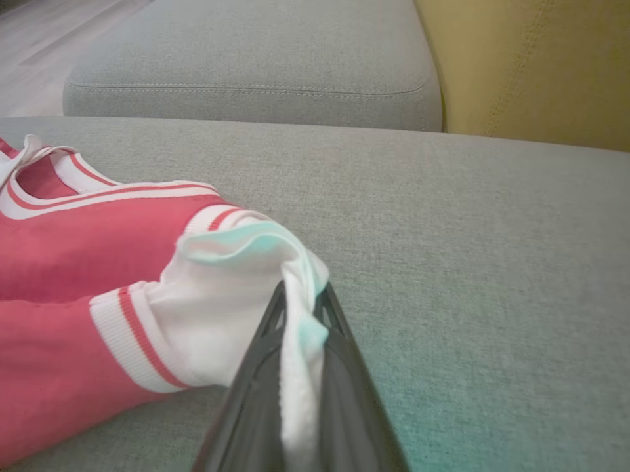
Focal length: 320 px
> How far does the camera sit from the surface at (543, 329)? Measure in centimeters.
15.3
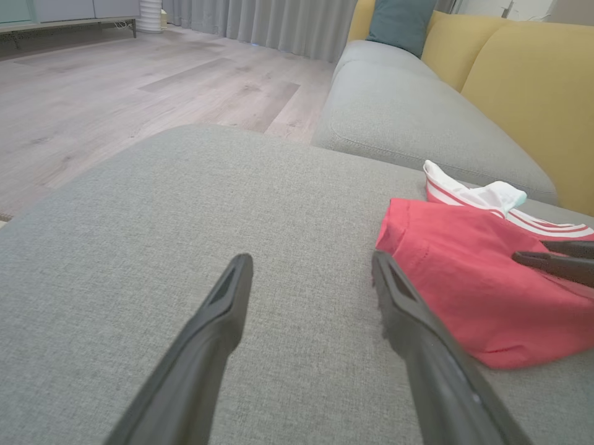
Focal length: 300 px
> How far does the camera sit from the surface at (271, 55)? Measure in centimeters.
304.2
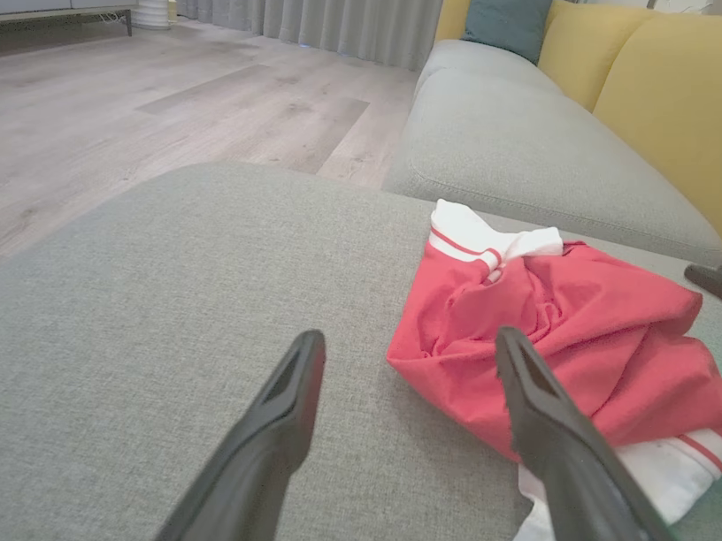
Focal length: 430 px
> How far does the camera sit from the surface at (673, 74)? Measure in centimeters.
99.8
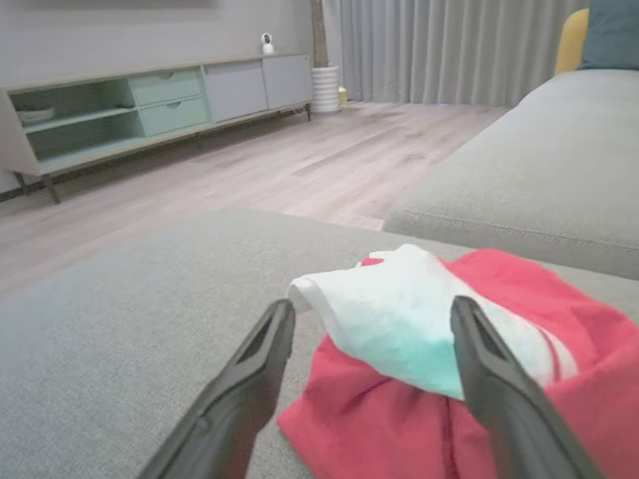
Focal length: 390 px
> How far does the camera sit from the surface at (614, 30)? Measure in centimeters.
199.8
